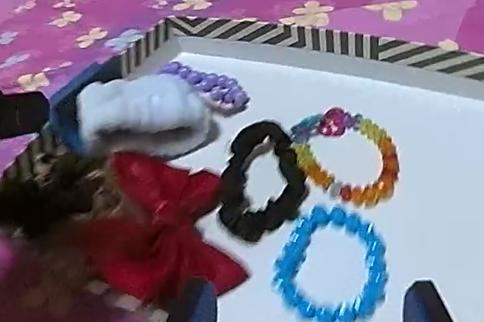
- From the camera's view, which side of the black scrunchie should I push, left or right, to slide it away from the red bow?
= left
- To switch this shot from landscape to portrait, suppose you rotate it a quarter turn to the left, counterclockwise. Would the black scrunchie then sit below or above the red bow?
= above
